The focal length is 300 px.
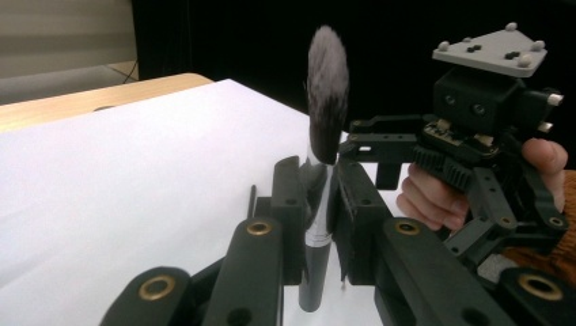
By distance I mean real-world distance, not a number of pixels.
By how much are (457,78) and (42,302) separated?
0.319m

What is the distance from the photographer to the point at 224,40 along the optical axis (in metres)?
1.246

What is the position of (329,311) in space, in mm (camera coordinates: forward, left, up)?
(245, -34, -124)

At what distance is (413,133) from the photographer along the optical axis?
22.5 cm

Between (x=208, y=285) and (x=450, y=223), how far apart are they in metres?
0.216

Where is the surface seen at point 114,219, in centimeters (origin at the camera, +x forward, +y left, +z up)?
(26.6, 15.8, -5.1)

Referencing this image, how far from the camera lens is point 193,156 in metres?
0.372

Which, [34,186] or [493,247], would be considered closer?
[493,247]

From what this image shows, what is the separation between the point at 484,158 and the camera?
0.606 ft

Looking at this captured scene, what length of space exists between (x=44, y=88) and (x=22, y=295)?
171.4 cm

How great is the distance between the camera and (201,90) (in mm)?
544

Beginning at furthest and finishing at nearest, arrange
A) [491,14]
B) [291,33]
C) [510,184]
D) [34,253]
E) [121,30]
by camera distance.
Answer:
[121,30] > [291,33] > [491,14] > [34,253] > [510,184]

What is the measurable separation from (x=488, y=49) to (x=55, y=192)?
14.65 inches

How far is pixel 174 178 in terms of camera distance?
0.330 metres

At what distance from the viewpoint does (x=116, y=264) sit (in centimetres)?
23.2

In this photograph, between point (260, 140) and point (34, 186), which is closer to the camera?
point (34, 186)

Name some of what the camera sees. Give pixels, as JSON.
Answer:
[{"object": "big makeup brush", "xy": [325, 107]}]

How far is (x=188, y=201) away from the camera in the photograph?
30.7 cm
